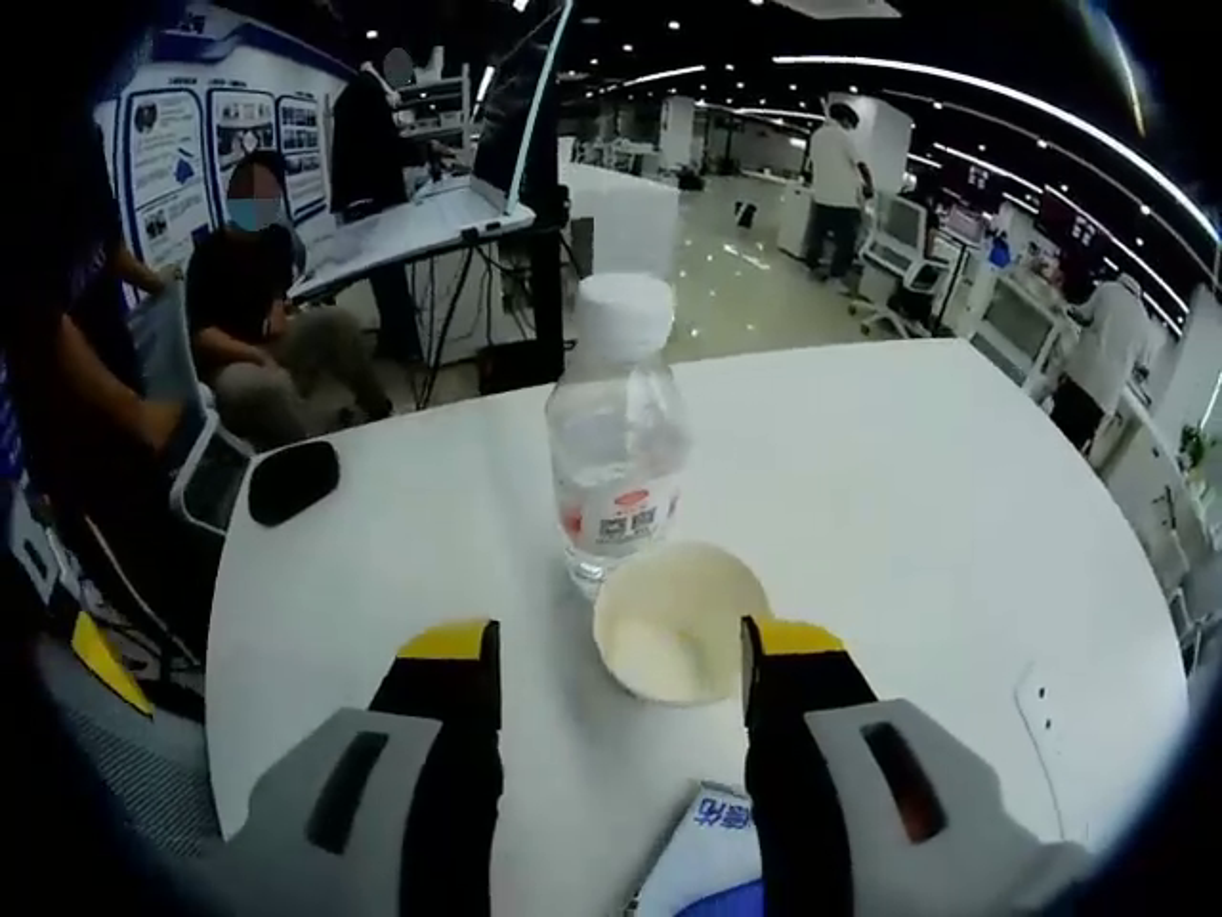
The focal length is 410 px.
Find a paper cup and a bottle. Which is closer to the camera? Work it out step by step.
Paper cup: at (697, 602), depth ≈ 16.2 cm
Bottle: at (617, 419), depth ≈ 14.0 cm
Compare the depths: 14.0 < 16.2
Closer: bottle
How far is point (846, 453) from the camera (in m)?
0.331
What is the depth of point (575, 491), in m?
0.159
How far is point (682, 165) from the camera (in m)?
4.413
